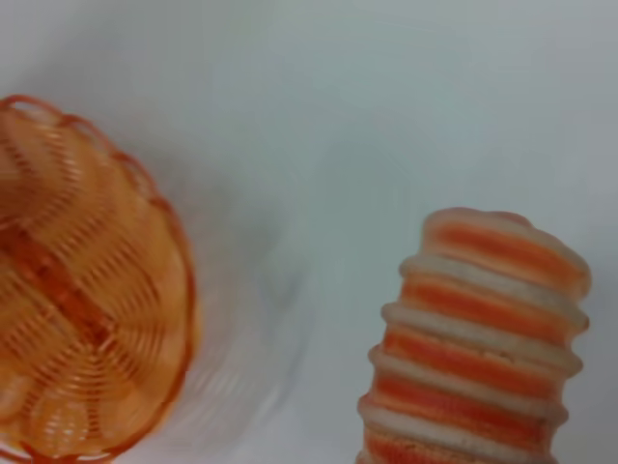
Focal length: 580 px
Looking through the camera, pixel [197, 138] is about 316 millimeters away.
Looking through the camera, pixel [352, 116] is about 314 millimeters away.
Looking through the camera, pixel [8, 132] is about 293 millimeters away.
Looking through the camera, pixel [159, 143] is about 316 millimeters away.
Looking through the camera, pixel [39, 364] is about 271 millimeters away.
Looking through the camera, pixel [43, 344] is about 274 millimeters away.
